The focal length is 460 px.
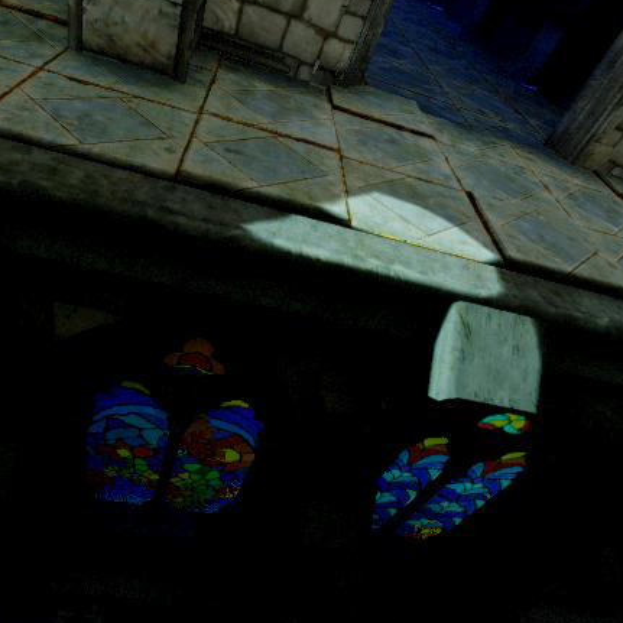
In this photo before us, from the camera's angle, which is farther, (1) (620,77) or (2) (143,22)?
(1) (620,77)

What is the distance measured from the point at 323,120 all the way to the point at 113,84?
1632mm

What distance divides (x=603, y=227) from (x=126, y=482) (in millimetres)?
6260

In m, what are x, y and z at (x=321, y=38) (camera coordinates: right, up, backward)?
(0.09, 2.62, -4.26)

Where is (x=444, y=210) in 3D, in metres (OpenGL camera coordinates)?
(0.96, 0.75, -3.36)

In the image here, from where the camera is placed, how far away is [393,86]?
209 inches

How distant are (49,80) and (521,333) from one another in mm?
3376

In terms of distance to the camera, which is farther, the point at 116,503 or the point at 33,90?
the point at 116,503

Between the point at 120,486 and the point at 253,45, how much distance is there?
221 inches

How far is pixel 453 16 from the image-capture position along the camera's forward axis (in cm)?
1232

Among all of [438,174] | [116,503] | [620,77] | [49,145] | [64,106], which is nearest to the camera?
[49,145]

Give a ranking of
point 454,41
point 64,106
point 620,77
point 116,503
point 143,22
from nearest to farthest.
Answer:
point 64,106 → point 143,22 → point 620,77 → point 116,503 → point 454,41

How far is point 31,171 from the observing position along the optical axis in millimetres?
2176

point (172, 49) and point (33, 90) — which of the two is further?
point (172, 49)

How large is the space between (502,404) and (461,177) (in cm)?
207

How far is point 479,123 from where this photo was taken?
208 inches

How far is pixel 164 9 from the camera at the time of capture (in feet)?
10.3

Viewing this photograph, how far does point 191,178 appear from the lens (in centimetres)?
252

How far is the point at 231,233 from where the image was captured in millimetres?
2369

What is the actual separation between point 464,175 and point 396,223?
1408 millimetres

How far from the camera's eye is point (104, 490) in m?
6.10

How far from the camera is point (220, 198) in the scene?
8.35 feet

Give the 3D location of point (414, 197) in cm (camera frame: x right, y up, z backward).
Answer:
(74, 84, -335)
